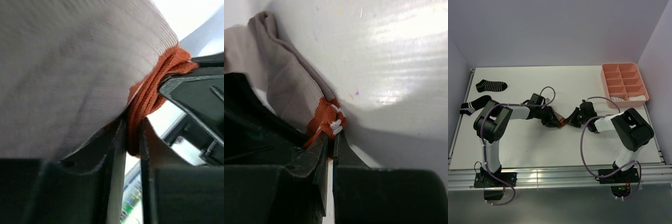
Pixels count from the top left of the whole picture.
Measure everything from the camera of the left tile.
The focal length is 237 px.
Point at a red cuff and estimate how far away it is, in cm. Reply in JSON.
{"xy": [149, 97], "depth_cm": 14.1}
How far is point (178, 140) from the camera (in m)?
0.50
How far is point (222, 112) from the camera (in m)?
0.17
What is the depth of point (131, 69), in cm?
12.4
